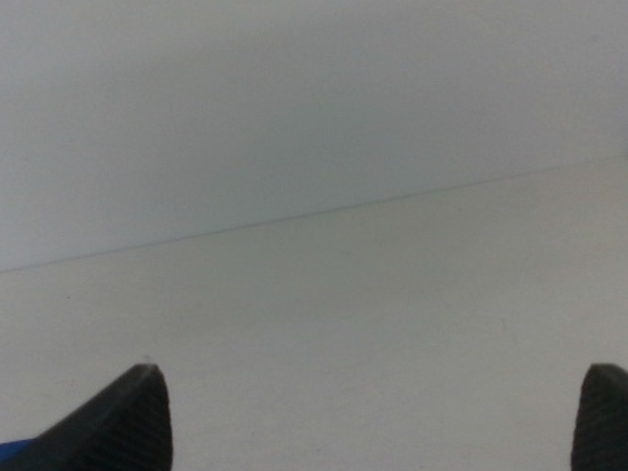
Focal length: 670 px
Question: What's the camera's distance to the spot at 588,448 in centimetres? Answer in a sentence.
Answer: The z-distance from the camera to the spot at 588,448 is 11cm.

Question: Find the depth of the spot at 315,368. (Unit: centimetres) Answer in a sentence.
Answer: Seen from the camera, the spot at 315,368 lies at a depth of 44cm.

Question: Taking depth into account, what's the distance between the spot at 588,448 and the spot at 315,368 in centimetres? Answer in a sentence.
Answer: Between the spot at 588,448 and the spot at 315,368, the distance is 33cm.

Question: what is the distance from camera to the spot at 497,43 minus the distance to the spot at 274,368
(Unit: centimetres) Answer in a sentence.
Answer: Along the optical axis, the spot at 497,43 lies beyond the spot at 274,368 by 13cm.

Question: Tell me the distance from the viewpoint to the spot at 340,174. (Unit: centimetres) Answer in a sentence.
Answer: The estimated depth of the spot at 340,174 from the camera is 65cm.

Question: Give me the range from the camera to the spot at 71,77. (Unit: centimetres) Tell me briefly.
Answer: The spot at 71,77 lies at roughly 61cm from the camera.

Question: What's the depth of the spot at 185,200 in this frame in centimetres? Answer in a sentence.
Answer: In this image, the depth of the spot at 185,200 is roughly 67cm.

